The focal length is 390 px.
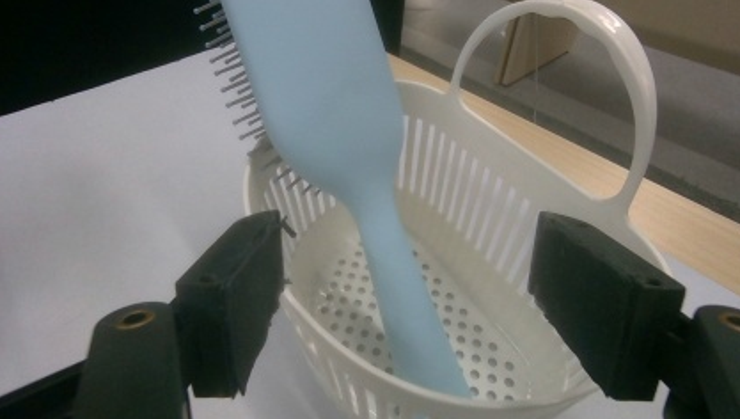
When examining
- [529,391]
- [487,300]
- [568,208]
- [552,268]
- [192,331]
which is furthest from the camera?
[487,300]

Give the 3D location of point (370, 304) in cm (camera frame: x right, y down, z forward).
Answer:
(0.0, 5.4, 22.0)

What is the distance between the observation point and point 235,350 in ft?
0.224

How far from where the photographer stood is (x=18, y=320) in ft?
0.708

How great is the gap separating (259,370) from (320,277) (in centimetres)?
5.8

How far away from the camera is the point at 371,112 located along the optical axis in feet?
0.478

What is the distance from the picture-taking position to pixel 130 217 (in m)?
0.270

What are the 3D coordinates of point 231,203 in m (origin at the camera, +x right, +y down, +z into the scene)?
(-0.100, -0.004, 0.280)

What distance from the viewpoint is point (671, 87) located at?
1718 mm

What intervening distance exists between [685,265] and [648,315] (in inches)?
9.33

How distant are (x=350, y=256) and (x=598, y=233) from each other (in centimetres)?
16.9

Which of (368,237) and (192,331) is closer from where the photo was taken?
(192,331)

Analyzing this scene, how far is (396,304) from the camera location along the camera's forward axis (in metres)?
0.154

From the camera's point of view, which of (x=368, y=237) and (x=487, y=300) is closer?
(x=368, y=237)

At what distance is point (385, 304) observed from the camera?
15.6 cm

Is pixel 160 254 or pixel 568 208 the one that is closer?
pixel 568 208

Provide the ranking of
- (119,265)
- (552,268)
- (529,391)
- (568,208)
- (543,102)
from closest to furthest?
(552,268) < (568,208) < (529,391) < (119,265) < (543,102)

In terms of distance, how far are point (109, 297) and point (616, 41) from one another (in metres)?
0.273

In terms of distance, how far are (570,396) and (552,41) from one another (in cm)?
203.4

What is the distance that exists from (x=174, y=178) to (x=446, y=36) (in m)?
2.072

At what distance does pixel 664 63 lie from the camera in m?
1.876

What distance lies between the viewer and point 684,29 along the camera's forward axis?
46.50 inches

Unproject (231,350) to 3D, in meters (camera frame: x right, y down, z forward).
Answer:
(-0.024, 0.025, 0.067)
